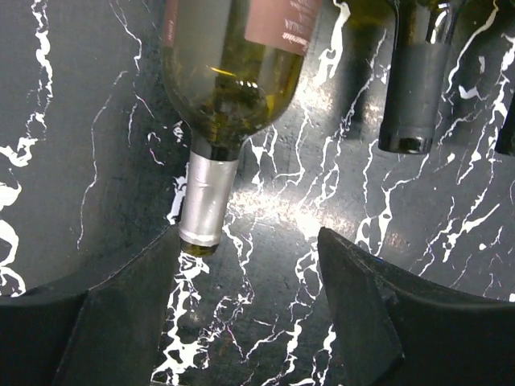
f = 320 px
Q1. How far does the camera sit from the wine bottle at pixel x=504, y=146? Tell me briefly.
A1. The wine bottle at pixel x=504, y=146 sits about 19.9 centimetres away.

Q2. How far does the wine bottle at pixel x=504, y=146 sit to either side of the jaws? Tell me briefly.
A2. 16.3 centimetres right to line up with the wine bottle at pixel x=504, y=146.

Q3. the depth at the maroon label at pixel x=282, y=24? Tell me briefly.
A3. Maybe 13.5 centimetres.

Q4. Is the closest approach of the TCP's axis to the maroon label at pixel x=282, y=24 within 4 centimetres?
A4. no

